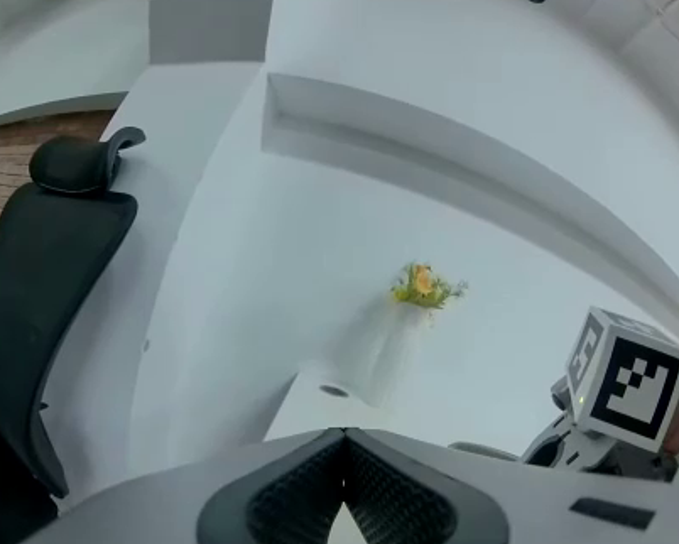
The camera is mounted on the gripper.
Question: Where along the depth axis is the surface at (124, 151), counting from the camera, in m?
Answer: 0.516

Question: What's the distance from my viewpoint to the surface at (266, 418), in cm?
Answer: 59.4

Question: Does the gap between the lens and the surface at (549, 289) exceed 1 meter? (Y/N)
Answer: N

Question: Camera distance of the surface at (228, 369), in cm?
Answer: 61.4

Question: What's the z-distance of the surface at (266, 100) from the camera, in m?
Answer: 0.658

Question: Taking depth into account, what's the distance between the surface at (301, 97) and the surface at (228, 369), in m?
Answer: 0.794

